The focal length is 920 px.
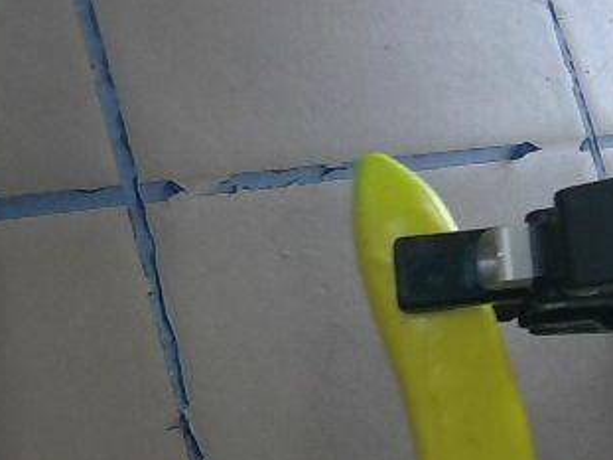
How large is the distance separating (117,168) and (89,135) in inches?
0.78

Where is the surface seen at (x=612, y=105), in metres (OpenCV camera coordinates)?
(0.241, -0.098, 0.723)

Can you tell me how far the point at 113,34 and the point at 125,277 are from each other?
12.2 centimetres

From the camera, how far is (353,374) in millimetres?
489

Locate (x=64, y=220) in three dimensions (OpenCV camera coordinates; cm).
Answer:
(-10.8, -0.4, 41.1)

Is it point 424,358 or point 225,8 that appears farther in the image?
point 225,8

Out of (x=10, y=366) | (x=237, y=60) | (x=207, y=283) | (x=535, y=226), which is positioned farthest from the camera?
(x=237, y=60)

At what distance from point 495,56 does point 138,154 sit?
30.5 centimetres

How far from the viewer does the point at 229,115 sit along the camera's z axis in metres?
0.487

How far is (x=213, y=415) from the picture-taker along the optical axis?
1.413 feet

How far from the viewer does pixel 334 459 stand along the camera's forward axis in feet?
1.529

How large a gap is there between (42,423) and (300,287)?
0.514ft

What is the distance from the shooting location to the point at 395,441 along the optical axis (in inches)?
19.47

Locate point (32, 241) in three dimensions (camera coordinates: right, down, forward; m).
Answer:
(-0.119, 0.005, 0.400)

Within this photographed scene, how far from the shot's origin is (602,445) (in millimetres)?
602

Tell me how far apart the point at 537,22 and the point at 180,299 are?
390mm

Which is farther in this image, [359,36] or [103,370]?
[359,36]

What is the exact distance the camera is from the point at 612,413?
2.031 ft

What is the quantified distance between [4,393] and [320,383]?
16.5 cm

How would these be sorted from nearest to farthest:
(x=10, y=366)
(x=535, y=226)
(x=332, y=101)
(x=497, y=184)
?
(x=535, y=226) → (x=10, y=366) → (x=332, y=101) → (x=497, y=184)

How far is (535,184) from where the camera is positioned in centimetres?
63.5

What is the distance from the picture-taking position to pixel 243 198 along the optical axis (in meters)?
0.477
